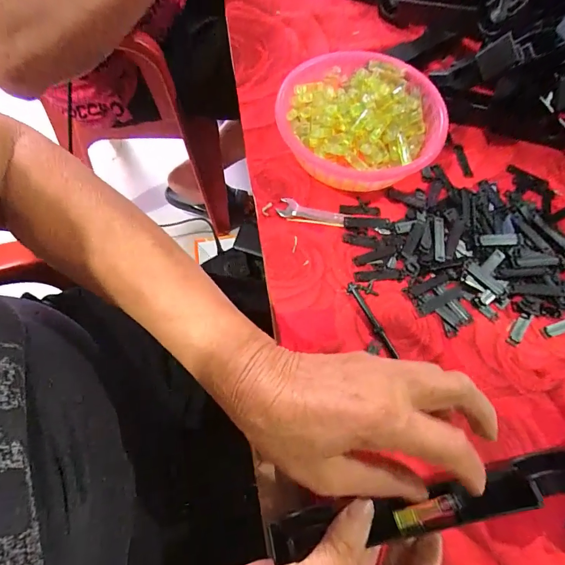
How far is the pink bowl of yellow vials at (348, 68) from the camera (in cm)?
39.1
